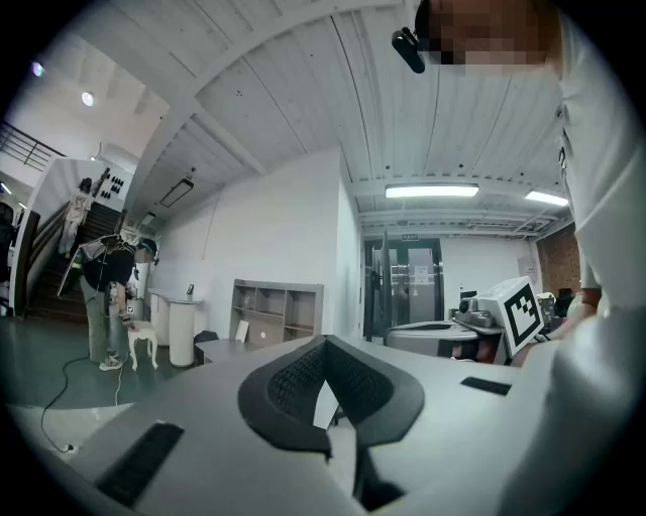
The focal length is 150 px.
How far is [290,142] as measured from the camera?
5.105 ft

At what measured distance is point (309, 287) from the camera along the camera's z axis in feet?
3.990

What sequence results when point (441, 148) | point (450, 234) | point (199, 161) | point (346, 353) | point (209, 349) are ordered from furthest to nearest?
1. point (450, 234)
2. point (199, 161)
3. point (441, 148)
4. point (209, 349)
5. point (346, 353)

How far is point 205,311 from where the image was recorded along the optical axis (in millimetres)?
1668

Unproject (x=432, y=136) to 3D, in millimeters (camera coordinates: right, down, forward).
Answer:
(1208, -1338, 1196)

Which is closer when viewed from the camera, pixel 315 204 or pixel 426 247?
pixel 315 204

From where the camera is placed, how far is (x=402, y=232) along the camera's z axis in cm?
309.8

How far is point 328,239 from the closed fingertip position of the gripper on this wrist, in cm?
119.3

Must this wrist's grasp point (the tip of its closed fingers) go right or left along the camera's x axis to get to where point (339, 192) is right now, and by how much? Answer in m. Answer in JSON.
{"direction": "right", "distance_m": 0.150}

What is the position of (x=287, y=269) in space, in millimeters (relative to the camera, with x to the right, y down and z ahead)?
(-325, 112, 1355)

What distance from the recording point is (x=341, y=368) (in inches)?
3.28

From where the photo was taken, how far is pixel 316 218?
4.527 feet

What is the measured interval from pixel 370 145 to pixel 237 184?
1.993 meters

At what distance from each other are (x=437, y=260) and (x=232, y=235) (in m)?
4.057

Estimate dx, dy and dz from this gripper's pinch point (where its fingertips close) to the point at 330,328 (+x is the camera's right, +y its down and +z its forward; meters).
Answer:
(0.050, 0.487, 0.985)

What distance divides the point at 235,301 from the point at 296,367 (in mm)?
1593

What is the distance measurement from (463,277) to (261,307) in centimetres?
399.6

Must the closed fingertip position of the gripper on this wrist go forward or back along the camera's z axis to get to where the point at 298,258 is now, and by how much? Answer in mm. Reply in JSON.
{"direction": "forward", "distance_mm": 1231}

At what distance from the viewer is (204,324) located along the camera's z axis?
162.6cm

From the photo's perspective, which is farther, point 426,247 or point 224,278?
point 426,247

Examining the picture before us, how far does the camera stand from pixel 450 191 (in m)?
1.426

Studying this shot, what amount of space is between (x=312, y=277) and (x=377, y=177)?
179.7 cm

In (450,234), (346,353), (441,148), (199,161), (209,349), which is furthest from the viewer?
(450,234)

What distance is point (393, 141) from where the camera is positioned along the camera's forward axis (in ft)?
4.595

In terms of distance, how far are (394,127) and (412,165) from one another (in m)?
0.654

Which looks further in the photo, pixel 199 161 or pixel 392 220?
pixel 392 220

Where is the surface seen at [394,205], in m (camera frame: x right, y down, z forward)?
(1.301, -0.959, 2.559)
